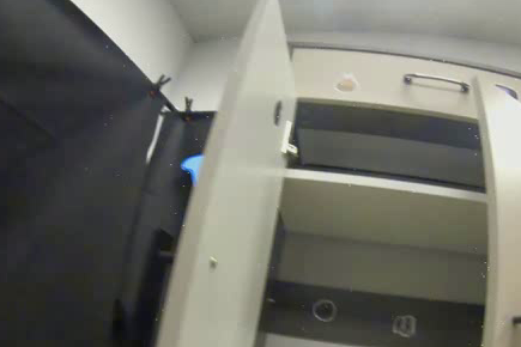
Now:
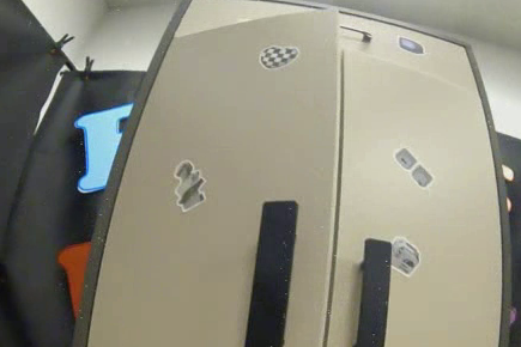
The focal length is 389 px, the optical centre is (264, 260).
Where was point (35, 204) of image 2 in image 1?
[147, 245]
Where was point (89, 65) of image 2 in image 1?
[188, 105]
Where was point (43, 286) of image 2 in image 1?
[159, 322]
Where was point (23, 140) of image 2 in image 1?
[132, 183]
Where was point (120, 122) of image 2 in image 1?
hidden
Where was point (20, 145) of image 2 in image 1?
[130, 188]
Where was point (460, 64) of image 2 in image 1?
out of view
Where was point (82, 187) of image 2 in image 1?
hidden
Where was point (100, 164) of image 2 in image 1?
hidden
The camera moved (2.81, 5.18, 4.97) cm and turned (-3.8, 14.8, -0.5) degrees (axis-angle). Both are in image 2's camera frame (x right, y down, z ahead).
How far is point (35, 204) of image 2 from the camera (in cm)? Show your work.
Match in image 1: (147, 245)
Lens distortion: too large to triangulate
Estimated depth ≈ 98.5 cm
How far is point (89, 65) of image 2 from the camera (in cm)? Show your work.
Match in image 1: (188, 105)
Lens distortion: too large to triangulate
Estimated depth ≈ 115.6 cm
